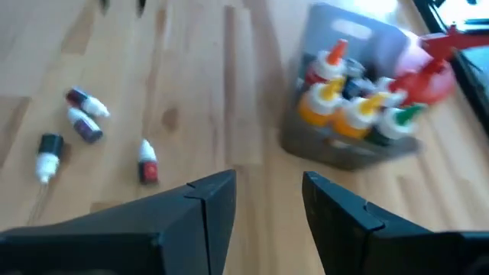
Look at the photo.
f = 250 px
- Could you work out the full three-part move from my fingertips to the white cap located at 330,72?
1: 7.1 centimeters to the right / 3.1 centimeters down / 15.8 centimeters forward 2: 7.1 centimeters to the left / 3.1 centimeters up / 15.8 centimeters forward 3: 7.1 centimeters to the left / 3.1 centimeters down / 15.8 centimeters forward 4: 7.1 centimeters to the right / 3.1 centimeters up / 15.8 centimeters forward
- 4
- In the direction the gripper is pointing, how far off is the dark food coloring bottle located at 50,151?
1: 12.7 centimeters 2: 21.1 centimeters
- 1
- L/R offset to the dark food coloring bottle located at 50,151 from the tips?
1: 20.7 centimeters to the left 2: 20.7 centimeters to the right
- 1
